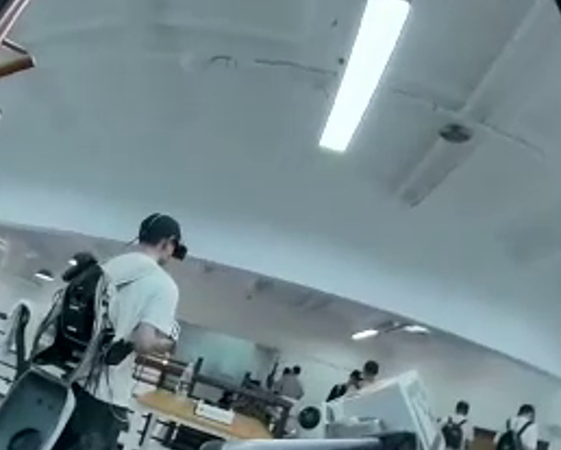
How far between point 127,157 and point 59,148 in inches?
36.11

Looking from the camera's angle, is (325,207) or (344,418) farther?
(325,207)

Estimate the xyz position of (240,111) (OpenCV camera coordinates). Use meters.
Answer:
(-0.333, -1.080, 3.312)

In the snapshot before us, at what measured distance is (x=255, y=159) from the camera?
145.76 inches

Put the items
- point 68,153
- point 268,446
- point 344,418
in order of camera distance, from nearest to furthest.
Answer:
point 268,446 < point 344,418 < point 68,153

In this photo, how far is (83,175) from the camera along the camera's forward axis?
3503 millimetres

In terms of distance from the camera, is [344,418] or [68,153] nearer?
[344,418]

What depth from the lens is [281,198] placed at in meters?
3.673

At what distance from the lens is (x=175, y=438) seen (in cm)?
276.1

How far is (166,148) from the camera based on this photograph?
3594 mm

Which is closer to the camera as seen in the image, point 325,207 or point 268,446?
point 268,446

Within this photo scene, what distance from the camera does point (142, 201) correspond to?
3.530 metres

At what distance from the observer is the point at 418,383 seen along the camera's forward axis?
226 millimetres

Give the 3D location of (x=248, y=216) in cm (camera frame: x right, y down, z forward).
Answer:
(-32.0, -9.4, 360.2)

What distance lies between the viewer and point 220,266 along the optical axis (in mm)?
3498

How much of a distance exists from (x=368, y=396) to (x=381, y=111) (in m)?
3.182

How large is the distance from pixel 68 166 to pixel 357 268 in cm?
345.4

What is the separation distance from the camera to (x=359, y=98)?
218.4 cm

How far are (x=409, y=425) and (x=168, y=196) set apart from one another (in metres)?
3.621

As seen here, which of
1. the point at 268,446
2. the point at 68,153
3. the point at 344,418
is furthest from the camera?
the point at 68,153

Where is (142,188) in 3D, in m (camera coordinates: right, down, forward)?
(-1.462, -0.473, 3.539)

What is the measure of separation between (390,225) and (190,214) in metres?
2.115

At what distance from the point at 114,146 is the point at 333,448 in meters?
4.018
